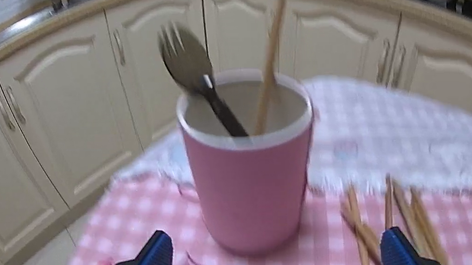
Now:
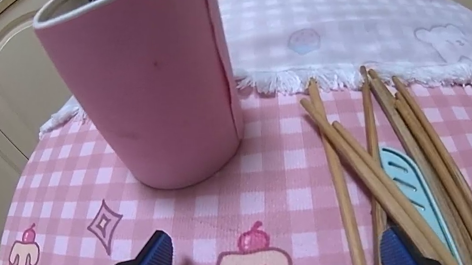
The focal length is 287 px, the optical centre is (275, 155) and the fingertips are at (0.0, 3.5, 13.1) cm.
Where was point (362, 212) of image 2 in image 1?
out of view
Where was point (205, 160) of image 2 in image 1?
[278, 238]
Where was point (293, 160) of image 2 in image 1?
[335, 243]
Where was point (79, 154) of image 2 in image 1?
[160, 210]
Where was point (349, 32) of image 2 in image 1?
[379, 145]
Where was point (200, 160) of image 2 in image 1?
[275, 237]
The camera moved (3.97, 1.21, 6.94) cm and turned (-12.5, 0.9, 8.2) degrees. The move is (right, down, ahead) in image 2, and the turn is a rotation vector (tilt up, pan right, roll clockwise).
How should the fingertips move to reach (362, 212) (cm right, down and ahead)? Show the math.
Match in image 1: out of view, so can't triangulate
Depth by eye ~ 13.6 cm
Right of the camera ~ 4.3 cm
Down from the camera ~ 2.8 cm
Offset = (right, down, depth) - fingertips = (4.3, 2.8, 13.6) - (0.0, 3.5, 13.1) = (4.3, -0.7, 0.5) cm
Between the fingers? maybe
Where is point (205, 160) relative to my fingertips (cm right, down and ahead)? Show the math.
Match in image 1: (278, 238)
Lens distortion: small
Without the rotation = (278, 238) rotated by (12.5, -0.9, -8.2) degrees = (280, 172)
Shift in x = 280 - 205 = 75 px
Pixels from centre = 280 - 275 = 5 px
Depth = (focal length * move right - pixels from centre * move ahead) / shift = (287 * 3.97 - 5 * 6.94) / 75 = (1139.39 - 34.7) / 75 = 1104.69 / 75 = 14.7 cm
Right of the camera = (x - centre x) * depth / focal length = (205 - 275) * 14.7 / 287 = -3.6 cm
Down from the camera = (y - centre y) * depth / focal length = (160 - 155) * 14.7 / 287 = 0.3 cm
Offset = (right, down, depth) - fingertips = (-3.6, 0.3, 14.7) - (0.0, 3.5, 13.1) = (-3.6, -3.2, 1.6) cm
Between the fingers? no
